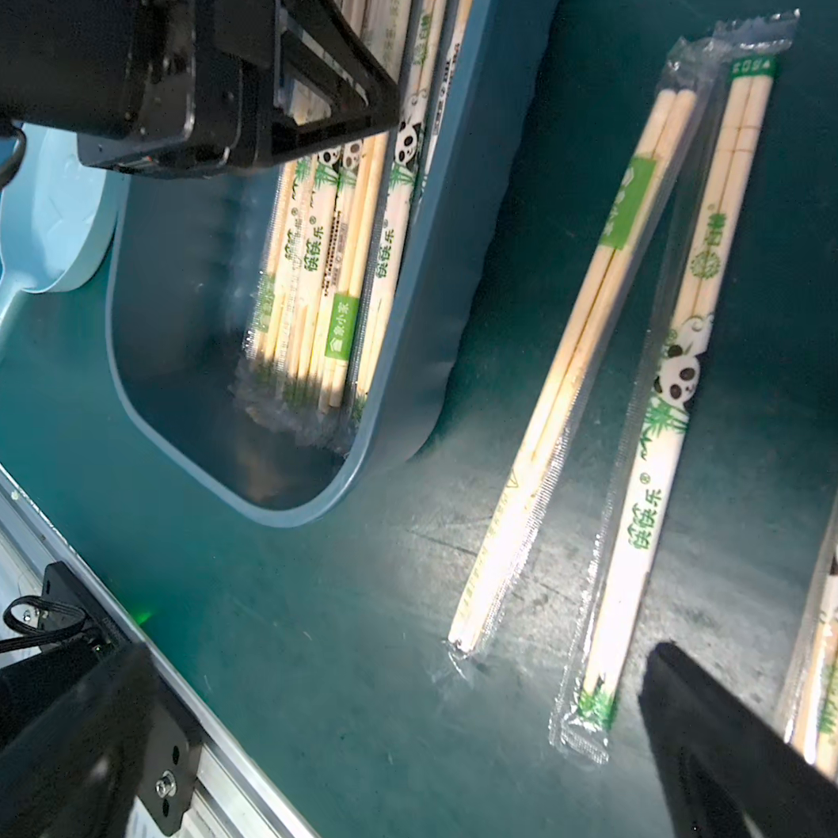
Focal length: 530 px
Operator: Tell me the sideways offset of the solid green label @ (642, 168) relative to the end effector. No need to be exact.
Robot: Maybe 81mm to the right.
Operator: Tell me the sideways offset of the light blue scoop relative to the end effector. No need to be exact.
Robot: Maybe 253mm to the left.
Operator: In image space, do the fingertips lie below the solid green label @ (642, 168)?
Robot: Yes.
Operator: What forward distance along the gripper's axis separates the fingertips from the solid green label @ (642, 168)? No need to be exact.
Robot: 121mm from the fingertips.
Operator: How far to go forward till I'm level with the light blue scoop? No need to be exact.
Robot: About 365mm, forward only.
